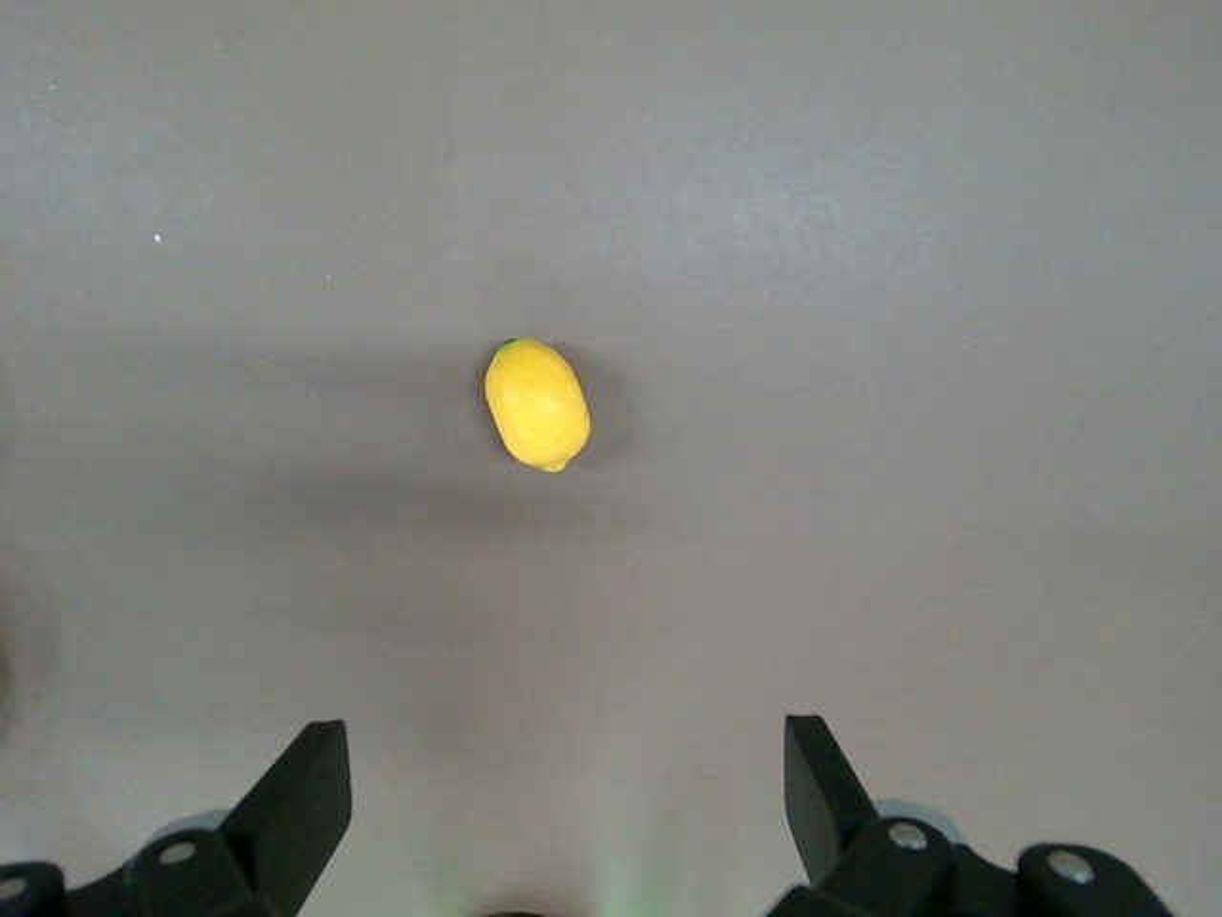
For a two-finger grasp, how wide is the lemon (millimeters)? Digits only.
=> 60
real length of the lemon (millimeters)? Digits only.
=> 90
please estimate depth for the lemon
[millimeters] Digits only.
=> 473
